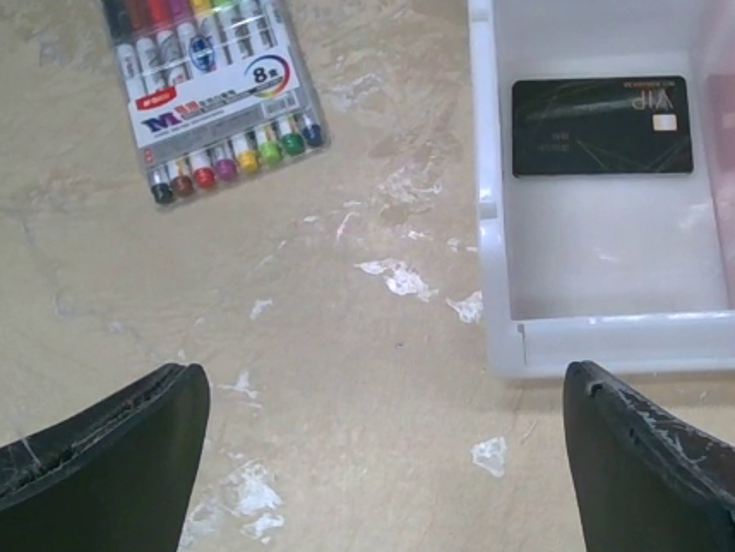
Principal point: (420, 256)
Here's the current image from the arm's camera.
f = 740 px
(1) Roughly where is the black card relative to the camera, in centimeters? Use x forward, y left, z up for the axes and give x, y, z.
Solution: (36.7, -9.4, 6.6)
